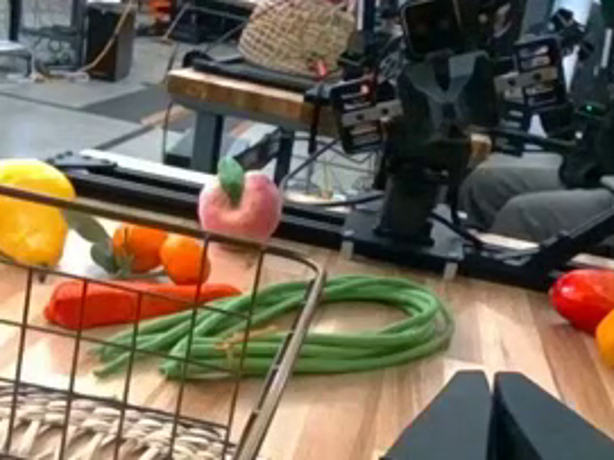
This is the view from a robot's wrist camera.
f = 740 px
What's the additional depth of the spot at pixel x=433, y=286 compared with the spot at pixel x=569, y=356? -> 4.5in
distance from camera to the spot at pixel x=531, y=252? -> 29.4in
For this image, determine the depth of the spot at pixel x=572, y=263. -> 29.7in
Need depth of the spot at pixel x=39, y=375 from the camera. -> 18.1in
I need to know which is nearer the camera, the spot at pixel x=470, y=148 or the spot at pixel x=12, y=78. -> the spot at pixel x=470, y=148
